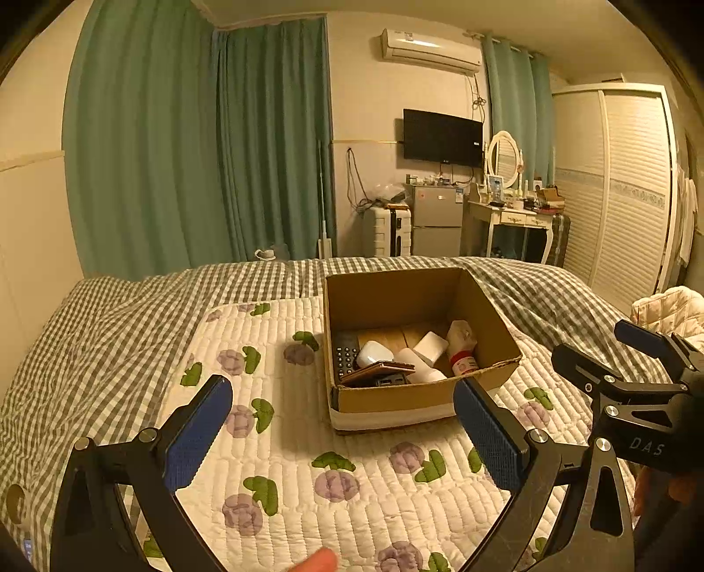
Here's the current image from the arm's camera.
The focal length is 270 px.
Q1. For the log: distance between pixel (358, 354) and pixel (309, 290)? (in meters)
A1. Approx. 0.224 m.

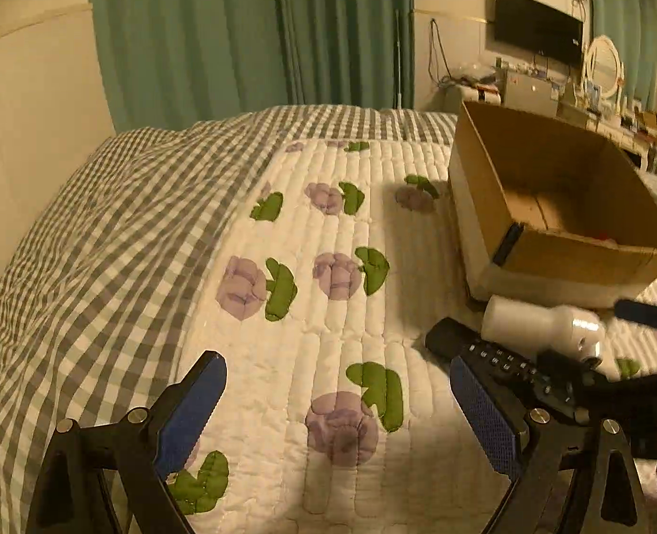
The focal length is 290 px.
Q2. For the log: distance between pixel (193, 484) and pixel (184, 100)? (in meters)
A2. Approx. 1.273 m.

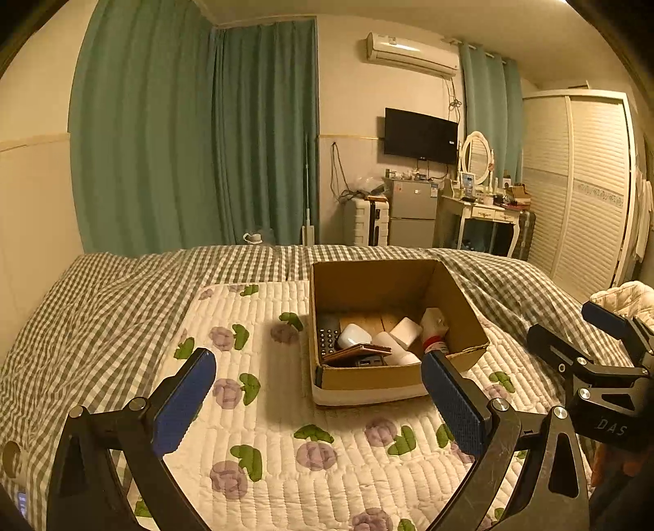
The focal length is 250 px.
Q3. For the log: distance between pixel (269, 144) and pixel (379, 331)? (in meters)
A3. Approx. 2.100 m.

